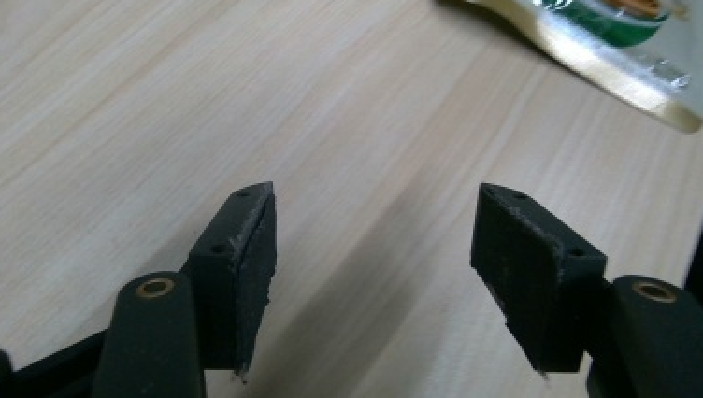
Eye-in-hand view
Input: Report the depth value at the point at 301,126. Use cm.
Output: 13.8 centimeters
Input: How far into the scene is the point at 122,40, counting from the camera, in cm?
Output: 13.4 centimeters
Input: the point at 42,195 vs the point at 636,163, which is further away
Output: The point at 636,163
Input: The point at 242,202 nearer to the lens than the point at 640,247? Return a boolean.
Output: True
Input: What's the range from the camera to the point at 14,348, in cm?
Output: 10.3 centimeters
